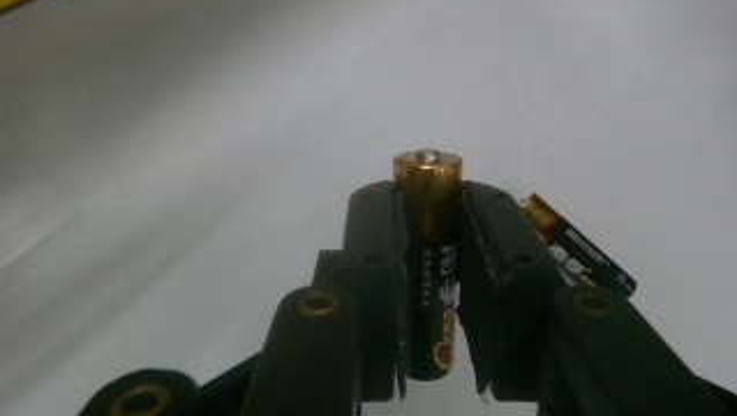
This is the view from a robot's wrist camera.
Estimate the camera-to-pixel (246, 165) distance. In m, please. roughly 0.177 metres
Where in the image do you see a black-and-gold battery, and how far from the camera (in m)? (426, 264), 0.094 metres
